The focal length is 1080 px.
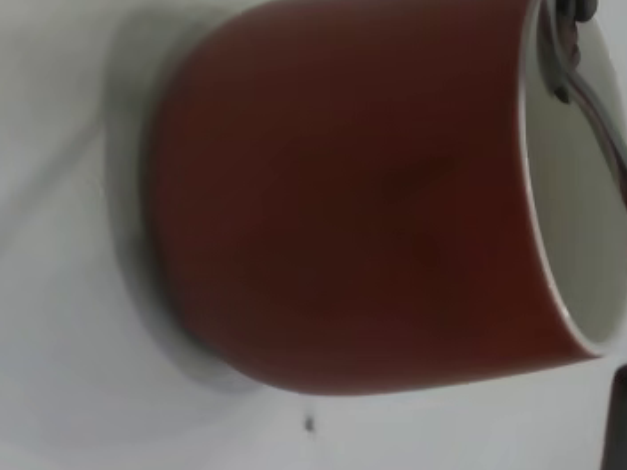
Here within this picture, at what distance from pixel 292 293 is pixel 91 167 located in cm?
5.1

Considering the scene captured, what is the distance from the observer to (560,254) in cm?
22.2

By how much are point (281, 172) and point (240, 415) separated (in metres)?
0.079

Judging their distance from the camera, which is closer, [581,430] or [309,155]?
[309,155]

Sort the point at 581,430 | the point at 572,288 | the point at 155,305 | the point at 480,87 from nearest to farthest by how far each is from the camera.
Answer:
the point at 480,87 → the point at 572,288 → the point at 155,305 → the point at 581,430

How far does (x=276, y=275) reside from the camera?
8.76 inches

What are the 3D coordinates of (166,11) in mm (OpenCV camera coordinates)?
(-35, -54, 259)

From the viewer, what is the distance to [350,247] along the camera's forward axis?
21.2 centimetres

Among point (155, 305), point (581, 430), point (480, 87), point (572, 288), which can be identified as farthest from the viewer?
point (581, 430)

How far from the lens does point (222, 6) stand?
0.280m

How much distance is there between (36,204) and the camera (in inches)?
8.54

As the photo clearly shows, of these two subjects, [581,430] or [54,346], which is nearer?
[54,346]

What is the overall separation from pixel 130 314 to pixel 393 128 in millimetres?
75

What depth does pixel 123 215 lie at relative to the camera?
23.9 centimetres

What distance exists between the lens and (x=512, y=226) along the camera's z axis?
0.198 metres

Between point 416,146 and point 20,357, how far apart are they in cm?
8.6

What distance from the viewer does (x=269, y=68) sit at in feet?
0.732

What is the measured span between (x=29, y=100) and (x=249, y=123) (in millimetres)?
44

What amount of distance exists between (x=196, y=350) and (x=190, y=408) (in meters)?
0.014

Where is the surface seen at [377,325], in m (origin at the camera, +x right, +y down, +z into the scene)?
(0.013, 0.018, 0.219)

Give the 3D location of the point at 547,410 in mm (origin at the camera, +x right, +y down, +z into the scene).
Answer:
(99, 74, 465)

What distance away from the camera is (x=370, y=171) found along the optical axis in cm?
20.7

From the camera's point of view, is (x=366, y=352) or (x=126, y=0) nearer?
(x=366, y=352)
